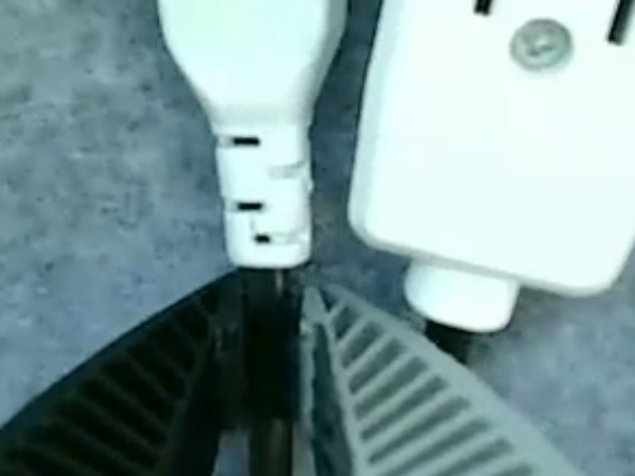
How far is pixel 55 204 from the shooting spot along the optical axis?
0.107 m

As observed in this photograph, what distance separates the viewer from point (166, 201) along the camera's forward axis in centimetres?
10.7

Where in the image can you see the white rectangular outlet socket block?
(570,14)

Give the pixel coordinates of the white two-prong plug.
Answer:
(247,5)

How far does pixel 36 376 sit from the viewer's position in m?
0.115

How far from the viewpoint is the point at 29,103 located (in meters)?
0.104

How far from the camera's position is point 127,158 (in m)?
0.105

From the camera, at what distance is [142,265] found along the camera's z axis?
109 millimetres

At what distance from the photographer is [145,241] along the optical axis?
0.355 feet

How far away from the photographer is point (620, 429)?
0.110 meters

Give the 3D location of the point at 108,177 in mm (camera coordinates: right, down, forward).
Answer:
(-23, -6, 106)
